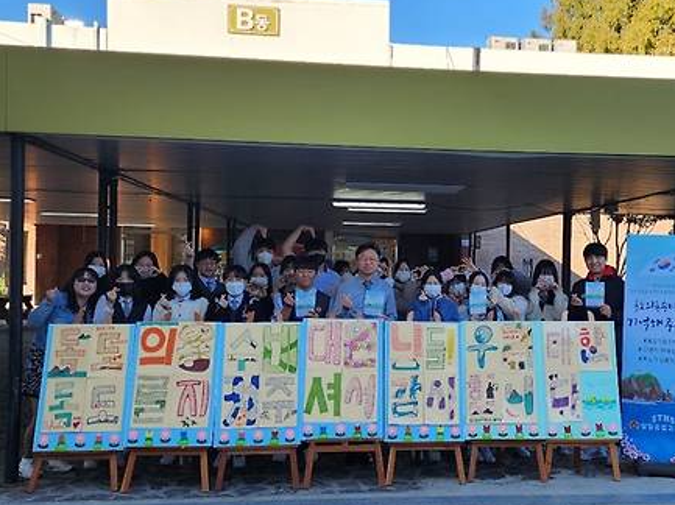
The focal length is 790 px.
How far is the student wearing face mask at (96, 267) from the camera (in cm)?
689.3
